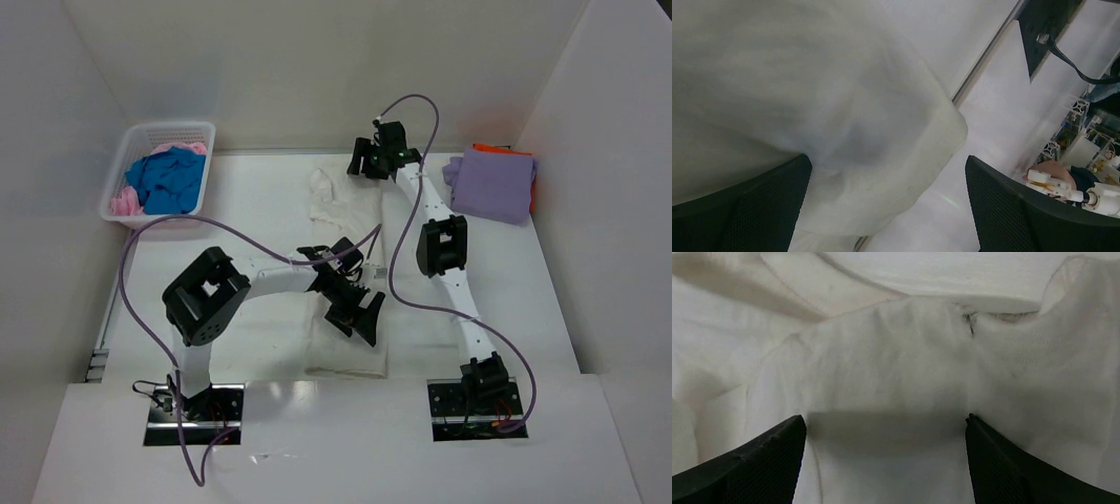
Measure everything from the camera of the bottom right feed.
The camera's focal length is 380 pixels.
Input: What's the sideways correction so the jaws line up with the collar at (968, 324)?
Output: 30 mm right, more or less.
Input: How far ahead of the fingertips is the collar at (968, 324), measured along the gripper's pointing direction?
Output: Still 19 mm.
